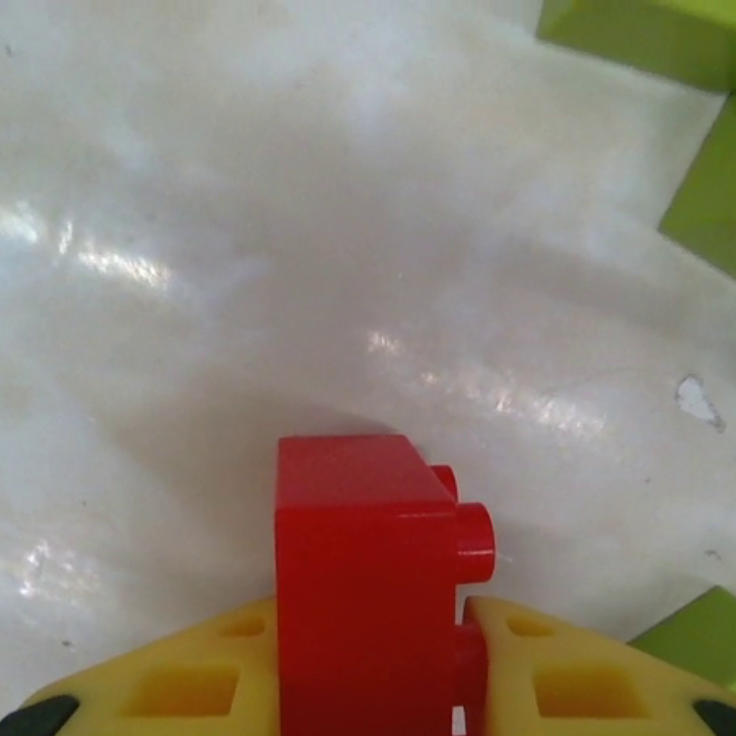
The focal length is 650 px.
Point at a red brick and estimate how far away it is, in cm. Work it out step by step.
Location: (356, 571)
Edge pixels: (278, 608), (456, 608)
Size in the image = 456 - 278 = 178 px
Physical size ≈ 1.9 cm
Depth = focal length × physical size / size in the image = 650 × 1.9 / 178 = 6.9 cm
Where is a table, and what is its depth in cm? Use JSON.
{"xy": [160, 245], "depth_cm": 9.0}
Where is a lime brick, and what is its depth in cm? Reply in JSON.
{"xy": [722, 653], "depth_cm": 10.1}
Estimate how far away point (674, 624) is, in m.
0.11
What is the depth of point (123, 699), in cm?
6.5
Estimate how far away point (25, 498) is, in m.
0.09
